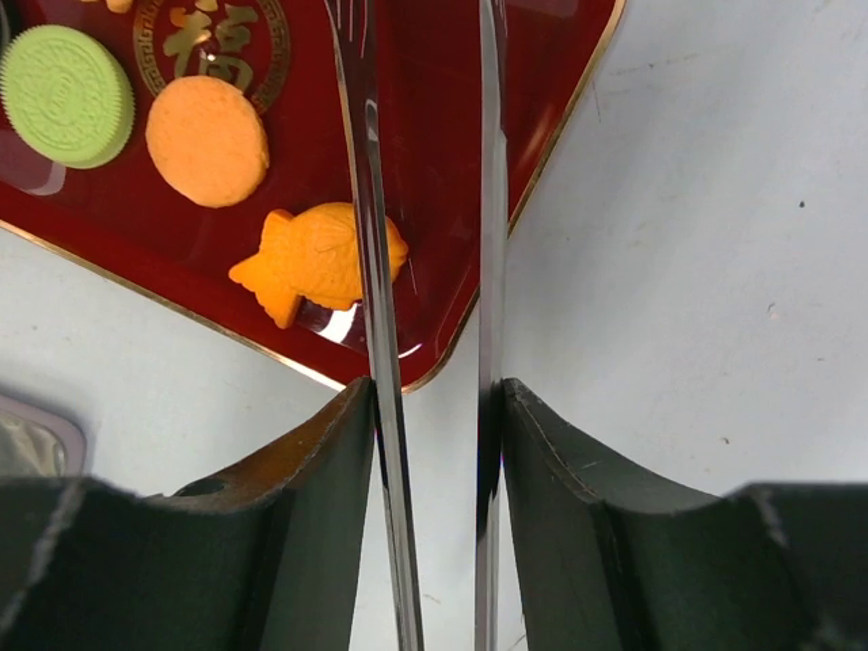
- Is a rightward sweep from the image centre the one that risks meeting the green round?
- No
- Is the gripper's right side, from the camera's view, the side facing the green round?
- No
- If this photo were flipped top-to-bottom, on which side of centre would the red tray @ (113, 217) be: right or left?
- Left
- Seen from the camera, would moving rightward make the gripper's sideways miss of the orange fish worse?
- Yes
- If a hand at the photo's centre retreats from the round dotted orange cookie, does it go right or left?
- Right
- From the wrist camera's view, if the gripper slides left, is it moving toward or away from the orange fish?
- Toward
